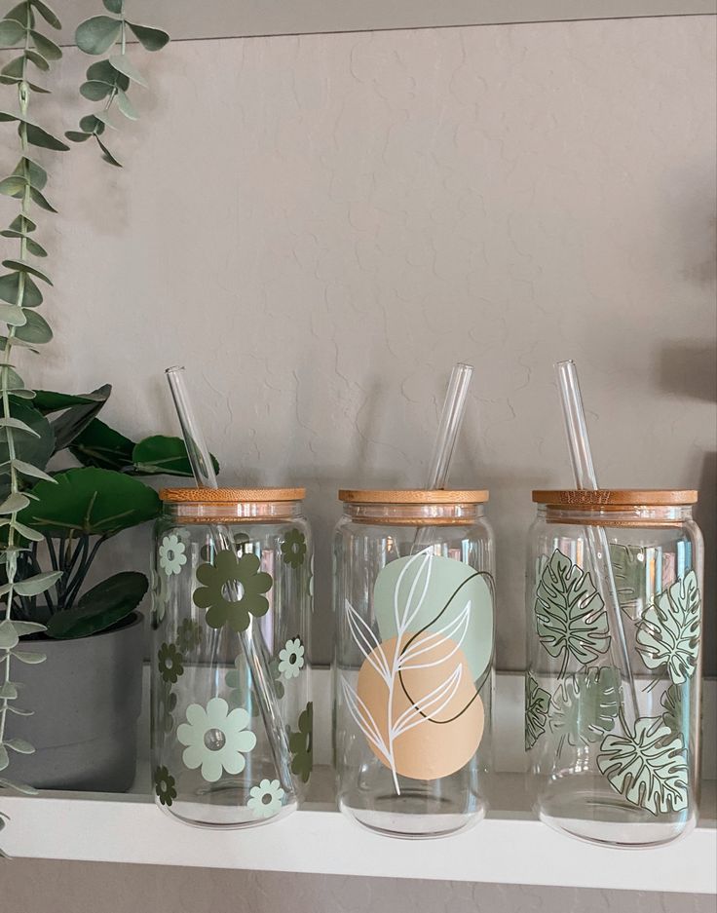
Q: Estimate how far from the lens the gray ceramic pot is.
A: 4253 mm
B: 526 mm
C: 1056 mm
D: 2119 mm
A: B
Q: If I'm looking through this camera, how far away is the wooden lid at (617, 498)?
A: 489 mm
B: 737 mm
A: A
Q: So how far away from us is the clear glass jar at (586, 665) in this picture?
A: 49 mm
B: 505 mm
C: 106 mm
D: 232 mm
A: B
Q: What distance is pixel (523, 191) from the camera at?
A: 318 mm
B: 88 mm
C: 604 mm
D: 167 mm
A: C
